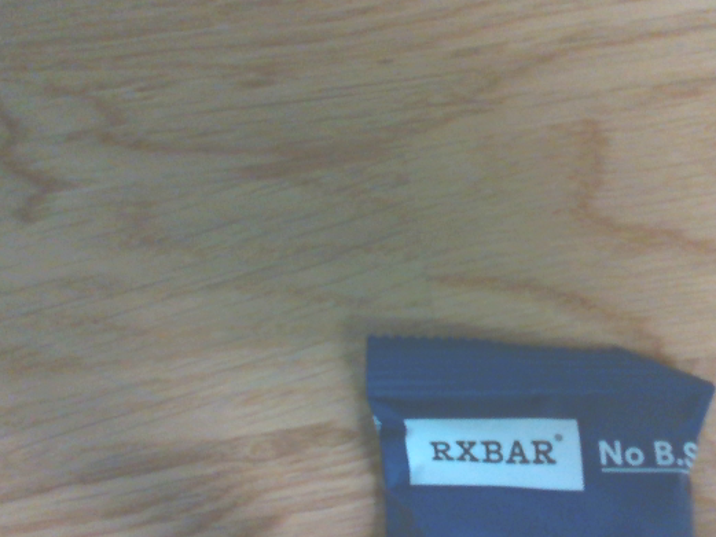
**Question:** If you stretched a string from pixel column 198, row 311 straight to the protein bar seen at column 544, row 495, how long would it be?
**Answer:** 85 millimeters

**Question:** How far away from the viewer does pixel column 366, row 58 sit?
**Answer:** 191 millimeters

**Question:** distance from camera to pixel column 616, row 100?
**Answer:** 188 millimeters

